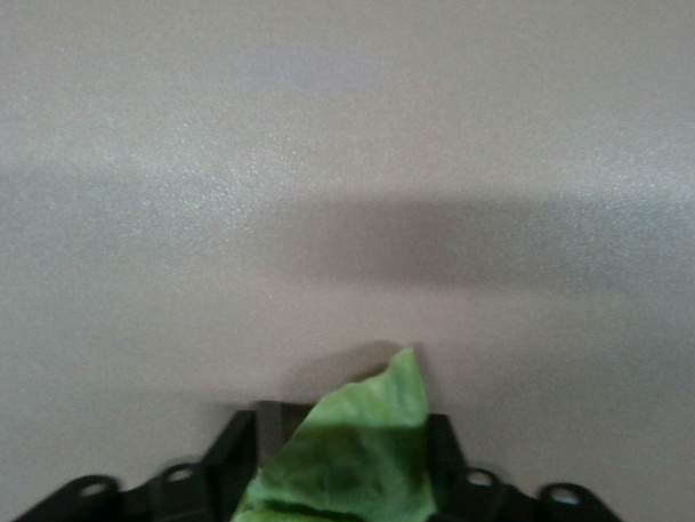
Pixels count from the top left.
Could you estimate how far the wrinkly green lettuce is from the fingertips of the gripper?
2.1 cm

